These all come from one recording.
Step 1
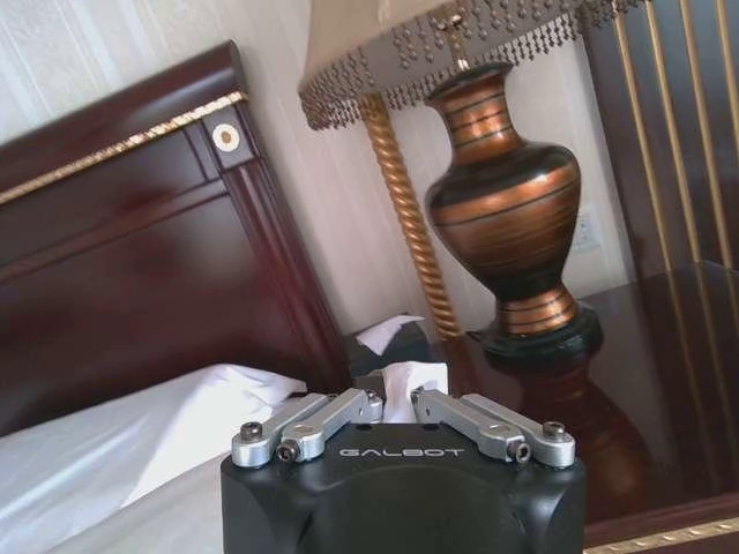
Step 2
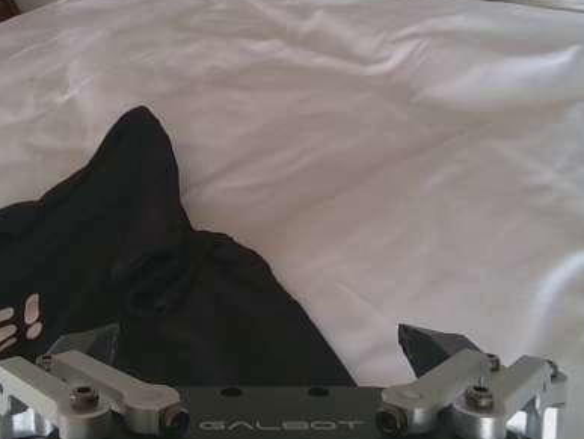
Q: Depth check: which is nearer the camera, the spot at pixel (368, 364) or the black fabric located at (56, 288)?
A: I'd say the spot at pixel (368, 364).
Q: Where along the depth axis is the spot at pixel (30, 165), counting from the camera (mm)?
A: That's 632 millimetres.
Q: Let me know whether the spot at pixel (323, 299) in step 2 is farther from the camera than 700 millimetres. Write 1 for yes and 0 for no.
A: 0
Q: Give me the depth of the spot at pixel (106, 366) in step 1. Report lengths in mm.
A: About 907 millimetres from the camera.
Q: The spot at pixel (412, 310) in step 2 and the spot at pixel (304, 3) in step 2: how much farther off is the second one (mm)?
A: That's about 468 millimetres.
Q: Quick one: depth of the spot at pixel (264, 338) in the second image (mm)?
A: Somewhere near 342 millimetres.
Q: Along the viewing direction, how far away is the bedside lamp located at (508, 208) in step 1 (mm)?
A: Approximately 574 millimetres.
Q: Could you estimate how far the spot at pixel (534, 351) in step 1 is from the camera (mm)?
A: The depth is 690 millimetres.
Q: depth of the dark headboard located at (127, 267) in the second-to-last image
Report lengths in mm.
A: Around 843 millimetres.
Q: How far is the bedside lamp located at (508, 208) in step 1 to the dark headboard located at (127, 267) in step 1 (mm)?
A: About 685 millimetres.
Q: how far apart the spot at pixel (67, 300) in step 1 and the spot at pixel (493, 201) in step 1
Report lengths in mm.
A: About 798 millimetres apart.
